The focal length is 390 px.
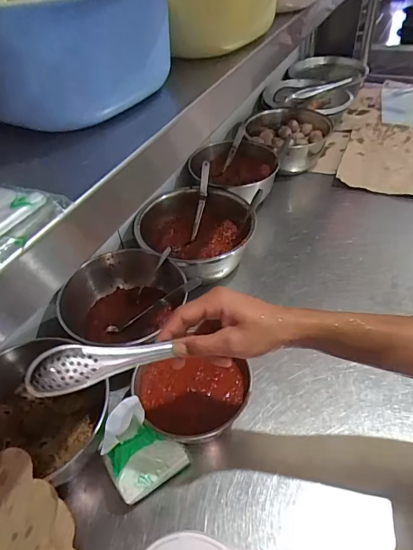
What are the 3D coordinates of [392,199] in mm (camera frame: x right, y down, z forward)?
(443, -179, 929)

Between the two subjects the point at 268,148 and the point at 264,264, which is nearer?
the point at 264,264

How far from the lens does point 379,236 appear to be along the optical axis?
0.854 metres

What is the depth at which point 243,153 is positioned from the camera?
0.941 m

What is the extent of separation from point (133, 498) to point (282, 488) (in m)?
0.194

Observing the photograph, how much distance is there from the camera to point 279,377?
0.628 meters

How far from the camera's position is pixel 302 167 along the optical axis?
102.5 cm

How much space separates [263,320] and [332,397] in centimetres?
28.7

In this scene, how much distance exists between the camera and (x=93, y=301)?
2.364 feet

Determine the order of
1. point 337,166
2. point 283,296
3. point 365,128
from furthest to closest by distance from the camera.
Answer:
1. point 365,128
2. point 337,166
3. point 283,296

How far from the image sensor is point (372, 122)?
4.027 ft

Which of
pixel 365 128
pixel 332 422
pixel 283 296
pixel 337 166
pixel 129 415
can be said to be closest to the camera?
pixel 129 415

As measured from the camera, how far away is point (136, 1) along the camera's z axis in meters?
0.272

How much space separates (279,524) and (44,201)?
0.475 metres

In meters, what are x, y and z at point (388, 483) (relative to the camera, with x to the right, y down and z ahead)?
(0.302, 0.345, 0.647)

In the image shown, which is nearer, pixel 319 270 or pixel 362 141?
pixel 319 270

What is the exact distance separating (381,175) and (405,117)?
13.86 inches

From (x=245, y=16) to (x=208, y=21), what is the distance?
0.058 metres

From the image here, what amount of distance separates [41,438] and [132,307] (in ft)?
0.875

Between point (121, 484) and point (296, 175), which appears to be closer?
point (121, 484)

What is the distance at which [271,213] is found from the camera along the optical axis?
3.058ft

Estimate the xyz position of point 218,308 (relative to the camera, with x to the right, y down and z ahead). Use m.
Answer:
(0.012, 0.033, 0.388)

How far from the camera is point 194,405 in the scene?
539 mm
